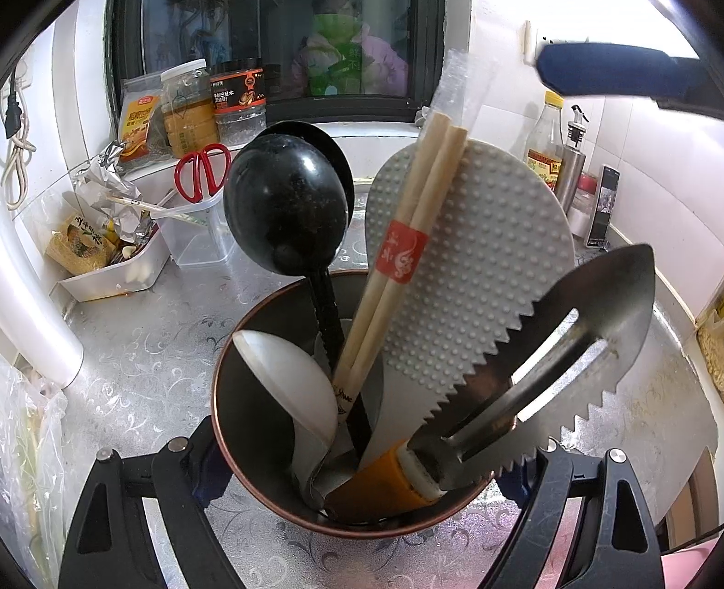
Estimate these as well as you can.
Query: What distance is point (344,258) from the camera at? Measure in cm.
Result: I'd say 33.9 centimetres.
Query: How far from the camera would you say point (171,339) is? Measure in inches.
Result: About 9.5 inches.
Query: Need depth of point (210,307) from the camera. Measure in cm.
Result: Approximately 27.5 centimetres.
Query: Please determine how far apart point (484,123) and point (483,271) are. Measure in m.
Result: 0.427 metres
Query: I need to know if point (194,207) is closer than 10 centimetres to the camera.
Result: no
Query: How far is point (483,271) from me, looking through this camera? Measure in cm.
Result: I'd estimate 6.2 centimetres.
